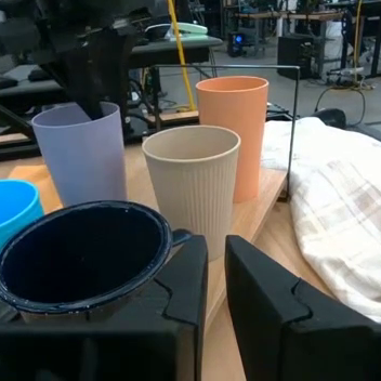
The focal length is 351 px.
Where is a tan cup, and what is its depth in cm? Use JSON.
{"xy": [189, 192], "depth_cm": 27.4}
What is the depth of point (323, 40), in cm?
390.1
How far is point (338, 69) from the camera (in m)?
3.956
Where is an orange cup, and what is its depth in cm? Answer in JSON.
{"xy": [249, 132], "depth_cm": 36.1}
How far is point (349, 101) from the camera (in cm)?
354.2
